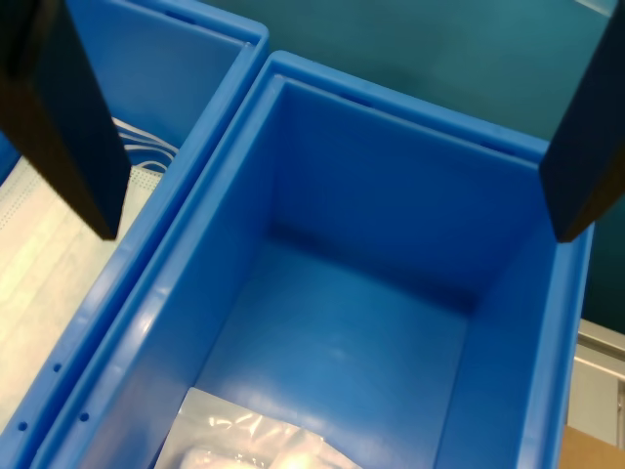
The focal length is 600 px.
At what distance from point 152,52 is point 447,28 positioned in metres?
0.205

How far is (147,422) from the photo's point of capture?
26.3 centimetres

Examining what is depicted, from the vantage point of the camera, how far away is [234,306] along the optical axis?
354 mm

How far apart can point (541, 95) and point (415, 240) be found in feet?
0.560

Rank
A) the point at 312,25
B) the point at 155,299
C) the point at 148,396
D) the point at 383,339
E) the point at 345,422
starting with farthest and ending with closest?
the point at 312,25 → the point at 383,339 → the point at 345,422 → the point at 148,396 → the point at 155,299

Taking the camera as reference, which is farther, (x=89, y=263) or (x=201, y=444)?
(x=89, y=263)

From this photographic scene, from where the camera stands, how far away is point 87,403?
0.657ft

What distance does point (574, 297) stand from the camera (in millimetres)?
234

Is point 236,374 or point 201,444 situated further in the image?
point 236,374

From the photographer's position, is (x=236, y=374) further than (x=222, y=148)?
Yes

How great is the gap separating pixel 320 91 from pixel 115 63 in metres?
0.126

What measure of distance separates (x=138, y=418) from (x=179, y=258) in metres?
0.070

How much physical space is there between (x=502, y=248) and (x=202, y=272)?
6.27 inches

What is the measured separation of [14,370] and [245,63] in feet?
0.624

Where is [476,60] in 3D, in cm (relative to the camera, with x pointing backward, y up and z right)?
(-42.7, 12.2, 11.3)

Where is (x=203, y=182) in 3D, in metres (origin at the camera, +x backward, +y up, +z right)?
(-0.248, 0.021, -0.046)

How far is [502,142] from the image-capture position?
0.269 meters

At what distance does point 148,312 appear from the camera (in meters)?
0.220

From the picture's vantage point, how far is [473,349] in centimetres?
32.9

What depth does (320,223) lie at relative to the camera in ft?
1.193

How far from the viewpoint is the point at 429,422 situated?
33.3 cm

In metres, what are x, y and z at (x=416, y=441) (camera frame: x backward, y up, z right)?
(-0.326, -0.112, 0.054)

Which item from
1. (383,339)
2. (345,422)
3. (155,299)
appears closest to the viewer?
(155,299)
